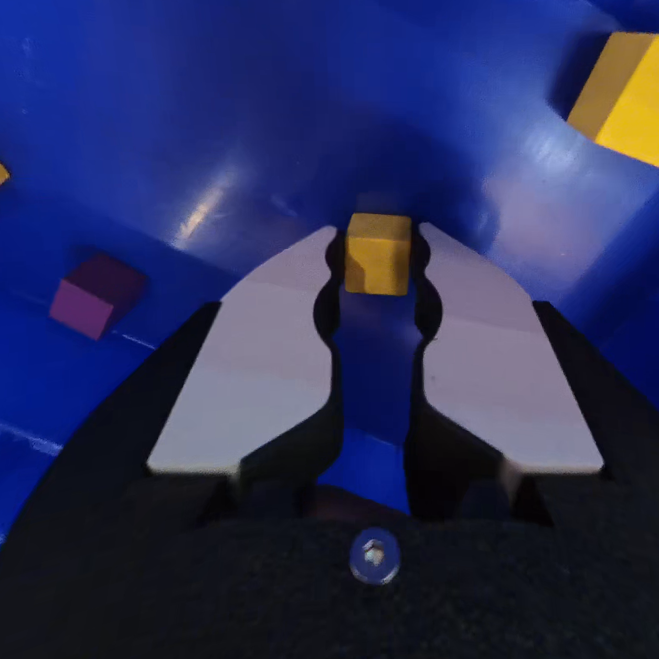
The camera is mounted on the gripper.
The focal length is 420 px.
The vector from the surface at (236, 194) to the purple cube at (96, 294) has a length of 5.9 cm.
The vector from the large yellow cube at (654, 101) to the surface at (15, 239) has a length of 21.6 cm.
The vector from the small yellow cube at (377, 253) to the surface at (1, 332) has a length of 14.7 cm.
The vector from the surface at (585, 55) to the surface at (283, 241) has a length of 11.1 cm.
The vector from the surface at (293, 279) to the surface at (455, 387) has a length of 4.7 cm.
For the large yellow cube at (654, 101) versus the small yellow cube at (377, 253), closer to the camera is the large yellow cube.
